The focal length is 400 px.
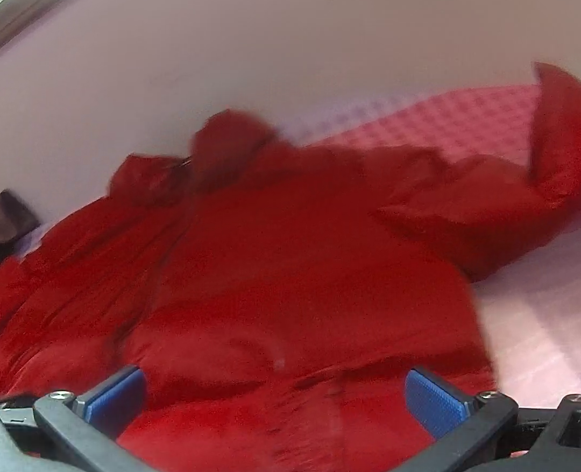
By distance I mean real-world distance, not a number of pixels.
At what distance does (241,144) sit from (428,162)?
6.71 inches

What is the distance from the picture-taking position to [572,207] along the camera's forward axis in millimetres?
193

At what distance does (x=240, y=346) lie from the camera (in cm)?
22.1

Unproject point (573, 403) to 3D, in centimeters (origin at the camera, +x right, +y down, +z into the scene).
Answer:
(6.9, 3.8, 7.2)

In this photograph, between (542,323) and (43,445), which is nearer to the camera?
(43,445)

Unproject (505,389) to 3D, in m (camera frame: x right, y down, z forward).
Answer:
(0.114, 0.077, 0.177)

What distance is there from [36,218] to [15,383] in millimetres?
471

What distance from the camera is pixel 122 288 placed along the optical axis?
314 mm

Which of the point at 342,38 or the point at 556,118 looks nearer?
the point at 556,118

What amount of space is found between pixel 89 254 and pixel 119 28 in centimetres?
30.5

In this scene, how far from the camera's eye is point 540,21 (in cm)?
39.6

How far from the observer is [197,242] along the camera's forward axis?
323 millimetres

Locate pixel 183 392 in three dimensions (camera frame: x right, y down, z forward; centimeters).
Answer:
(-6.0, 8.7, 20.8)

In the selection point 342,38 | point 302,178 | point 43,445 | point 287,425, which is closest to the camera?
point 43,445

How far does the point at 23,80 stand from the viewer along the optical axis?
0.49 metres

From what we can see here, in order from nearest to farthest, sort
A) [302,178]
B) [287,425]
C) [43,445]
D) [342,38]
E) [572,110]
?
[43,445] → [287,425] → [572,110] → [302,178] → [342,38]

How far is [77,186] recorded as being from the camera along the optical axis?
588mm

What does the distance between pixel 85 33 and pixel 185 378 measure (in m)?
0.49

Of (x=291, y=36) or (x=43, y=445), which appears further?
(x=291, y=36)

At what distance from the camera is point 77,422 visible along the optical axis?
0.07 metres

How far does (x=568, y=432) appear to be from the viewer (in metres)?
0.07

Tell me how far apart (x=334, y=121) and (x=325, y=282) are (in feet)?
0.89
